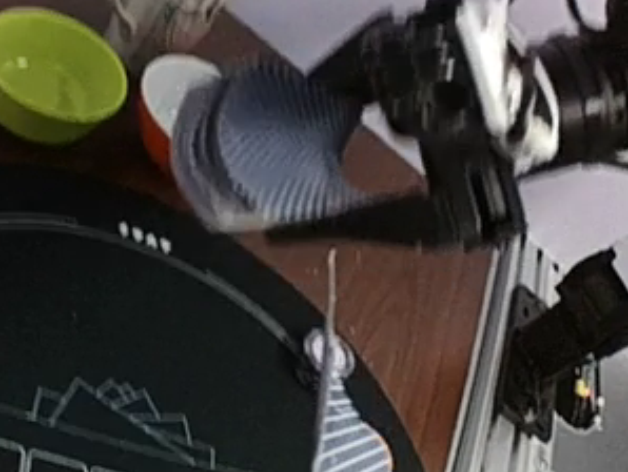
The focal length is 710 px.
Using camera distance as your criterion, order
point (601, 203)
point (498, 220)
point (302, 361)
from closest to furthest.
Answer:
point (498, 220)
point (302, 361)
point (601, 203)

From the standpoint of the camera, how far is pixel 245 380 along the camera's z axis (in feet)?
1.478

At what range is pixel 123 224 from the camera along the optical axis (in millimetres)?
464

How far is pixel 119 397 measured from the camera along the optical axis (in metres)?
0.387

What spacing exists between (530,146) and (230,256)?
0.968 feet

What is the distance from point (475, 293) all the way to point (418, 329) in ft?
0.383

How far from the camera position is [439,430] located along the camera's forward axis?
0.534 meters

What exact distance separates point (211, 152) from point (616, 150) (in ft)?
0.555

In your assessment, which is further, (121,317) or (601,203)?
(601,203)

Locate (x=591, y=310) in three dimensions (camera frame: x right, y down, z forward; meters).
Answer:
(0.247, 0.069, 0.599)

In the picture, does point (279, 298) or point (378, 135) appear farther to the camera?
point (378, 135)

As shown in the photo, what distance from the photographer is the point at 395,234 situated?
0.268 metres

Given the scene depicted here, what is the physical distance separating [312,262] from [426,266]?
144 mm

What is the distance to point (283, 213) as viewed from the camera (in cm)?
25.0

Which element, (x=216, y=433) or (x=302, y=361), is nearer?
(x=216, y=433)

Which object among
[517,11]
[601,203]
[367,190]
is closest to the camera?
[367,190]

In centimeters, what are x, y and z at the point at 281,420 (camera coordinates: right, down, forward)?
(-2.1, 11.9, 44.9)

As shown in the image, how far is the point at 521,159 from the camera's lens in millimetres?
261

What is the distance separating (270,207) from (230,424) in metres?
0.222

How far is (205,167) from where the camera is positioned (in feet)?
0.769

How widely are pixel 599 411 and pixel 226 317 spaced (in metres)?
0.437

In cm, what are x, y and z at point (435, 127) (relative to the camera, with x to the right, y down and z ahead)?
(4.5, -4.0, 25.6)

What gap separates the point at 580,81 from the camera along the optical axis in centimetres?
25.9
